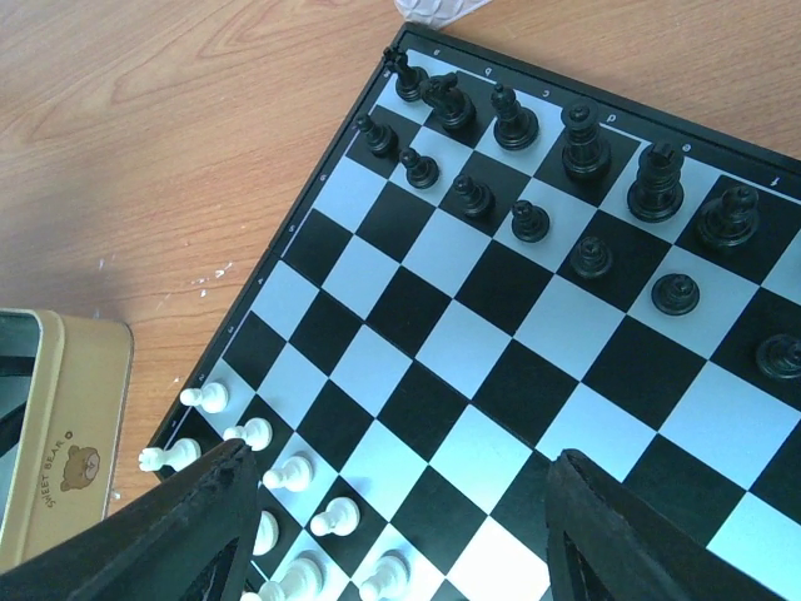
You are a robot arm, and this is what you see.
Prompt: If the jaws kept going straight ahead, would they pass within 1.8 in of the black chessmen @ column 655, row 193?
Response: no

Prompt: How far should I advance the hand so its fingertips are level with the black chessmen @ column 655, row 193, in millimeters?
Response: 102

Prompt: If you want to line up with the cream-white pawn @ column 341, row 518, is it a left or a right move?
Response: left

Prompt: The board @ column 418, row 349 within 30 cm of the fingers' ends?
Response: yes

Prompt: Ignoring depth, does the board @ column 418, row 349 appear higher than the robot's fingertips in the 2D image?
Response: yes

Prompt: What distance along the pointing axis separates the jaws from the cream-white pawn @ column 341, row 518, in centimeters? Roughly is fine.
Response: 7

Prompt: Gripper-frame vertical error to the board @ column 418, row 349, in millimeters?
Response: 49 down

